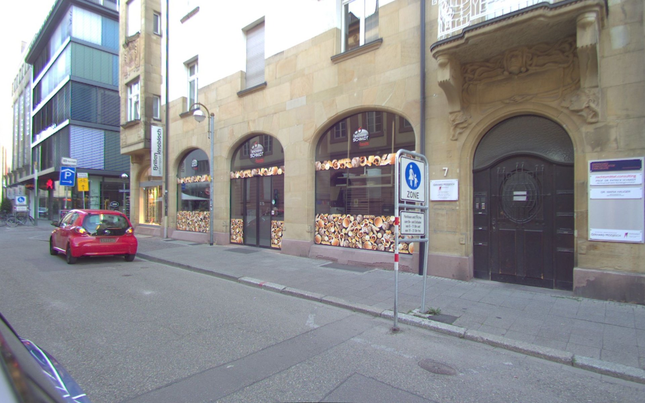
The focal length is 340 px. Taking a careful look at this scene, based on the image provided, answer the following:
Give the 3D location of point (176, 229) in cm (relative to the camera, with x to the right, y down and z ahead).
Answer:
(-613, 124, 1455)

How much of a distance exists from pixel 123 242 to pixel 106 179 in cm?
2191

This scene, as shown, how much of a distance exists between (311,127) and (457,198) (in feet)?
13.9

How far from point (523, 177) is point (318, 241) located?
4.99 m

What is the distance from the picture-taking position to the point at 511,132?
937 centimetres

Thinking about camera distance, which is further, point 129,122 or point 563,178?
point 129,122

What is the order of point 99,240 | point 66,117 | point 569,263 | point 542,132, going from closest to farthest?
1. point 569,263
2. point 99,240
3. point 542,132
4. point 66,117

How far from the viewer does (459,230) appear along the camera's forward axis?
6.40 meters

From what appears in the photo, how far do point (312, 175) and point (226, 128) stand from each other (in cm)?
435

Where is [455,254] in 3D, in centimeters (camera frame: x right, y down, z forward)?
(267, 103, 649)

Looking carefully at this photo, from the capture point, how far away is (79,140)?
25838mm

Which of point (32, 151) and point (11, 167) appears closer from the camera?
point (32, 151)

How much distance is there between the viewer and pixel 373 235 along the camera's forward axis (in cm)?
794

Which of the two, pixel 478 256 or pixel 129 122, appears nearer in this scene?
pixel 478 256

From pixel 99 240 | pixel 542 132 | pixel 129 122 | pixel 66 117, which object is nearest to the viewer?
pixel 99 240

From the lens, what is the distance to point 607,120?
195 inches

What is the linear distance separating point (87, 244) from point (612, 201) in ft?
36.6

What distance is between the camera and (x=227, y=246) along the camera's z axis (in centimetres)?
1166

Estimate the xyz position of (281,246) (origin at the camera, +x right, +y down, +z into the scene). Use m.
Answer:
(-1.08, 1.35, 10.09)

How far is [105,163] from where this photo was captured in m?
27.2

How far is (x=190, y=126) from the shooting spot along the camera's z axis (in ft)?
44.2

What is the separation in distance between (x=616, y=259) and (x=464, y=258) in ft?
7.05

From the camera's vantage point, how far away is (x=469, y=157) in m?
6.37
